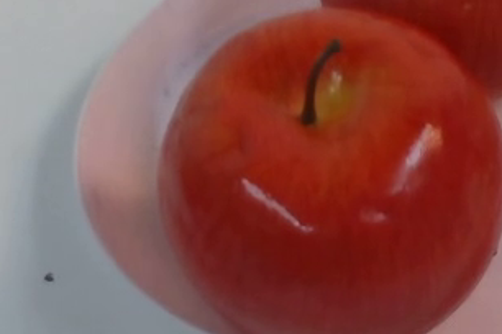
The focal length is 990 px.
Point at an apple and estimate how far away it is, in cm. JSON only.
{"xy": [335, 161], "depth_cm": 20.9}
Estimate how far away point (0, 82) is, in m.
0.349
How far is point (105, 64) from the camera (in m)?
0.320
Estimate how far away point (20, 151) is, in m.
0.322
